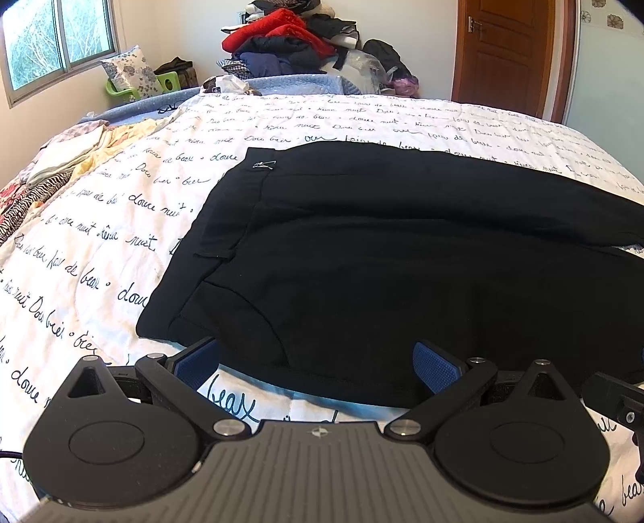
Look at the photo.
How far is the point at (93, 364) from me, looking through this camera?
Approximately 7.7 centimeters
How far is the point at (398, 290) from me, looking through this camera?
Approximately 21.7 centimeters
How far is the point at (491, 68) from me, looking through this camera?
Approximately 168.9 centimeters
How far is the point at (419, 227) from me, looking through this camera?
Approximately 26.9 centimeters
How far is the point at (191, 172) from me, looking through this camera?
Approximately 39.5 centimeters
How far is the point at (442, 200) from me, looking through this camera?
Approximately 27.9 centimeters
